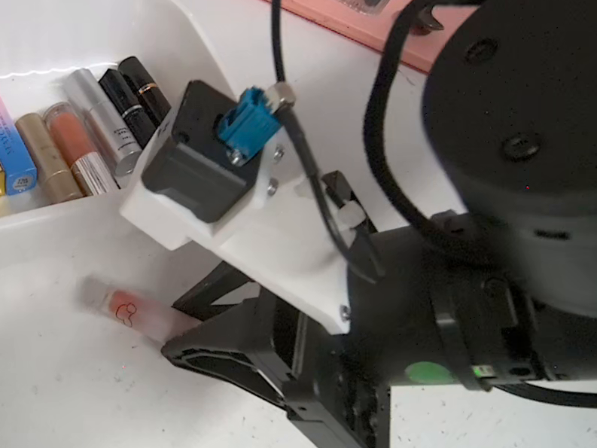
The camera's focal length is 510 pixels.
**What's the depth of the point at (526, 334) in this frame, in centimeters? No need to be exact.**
About 18 centimeters.

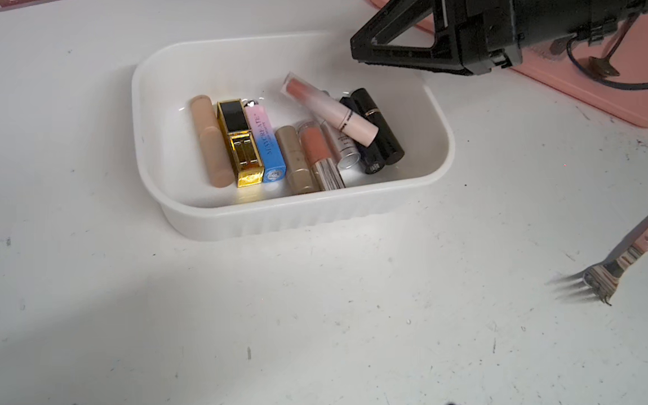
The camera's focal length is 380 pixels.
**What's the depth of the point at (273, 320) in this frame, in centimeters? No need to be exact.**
About 28 centimeters.

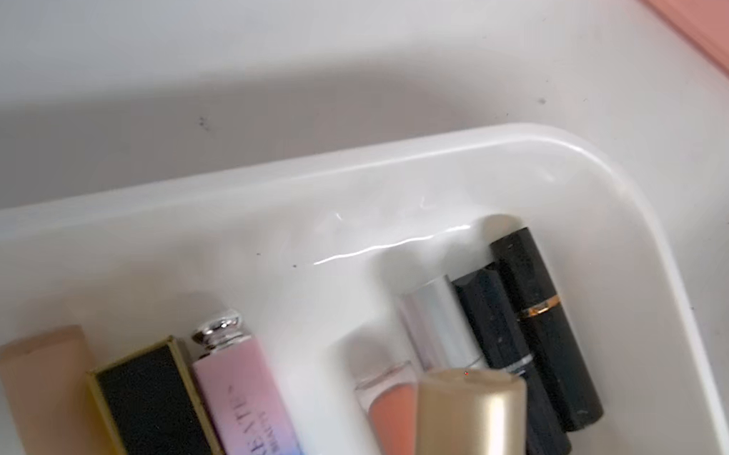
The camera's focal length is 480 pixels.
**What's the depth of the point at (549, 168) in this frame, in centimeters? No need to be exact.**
About 16 centimeters.

